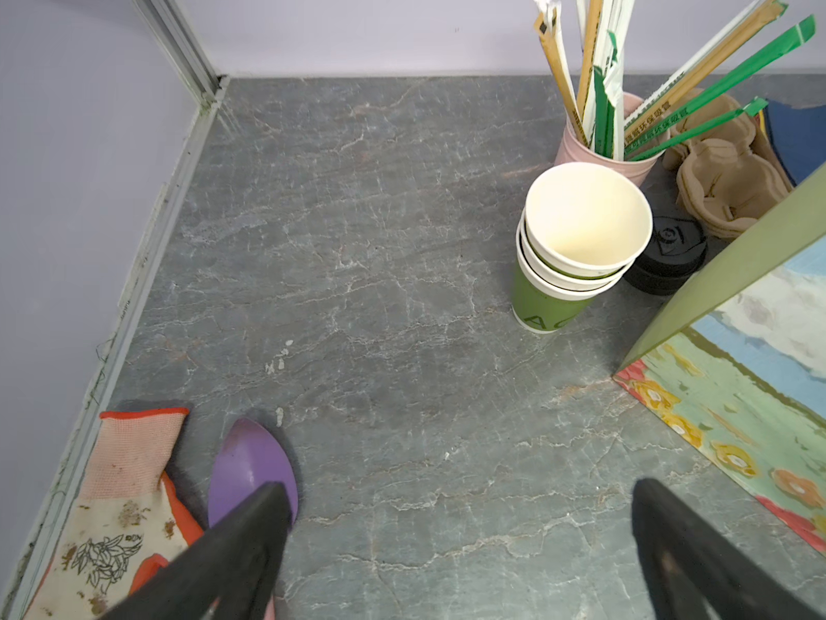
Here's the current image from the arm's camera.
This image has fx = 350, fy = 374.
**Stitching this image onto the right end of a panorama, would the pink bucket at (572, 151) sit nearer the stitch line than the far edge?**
no

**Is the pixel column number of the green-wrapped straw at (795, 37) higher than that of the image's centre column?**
yes

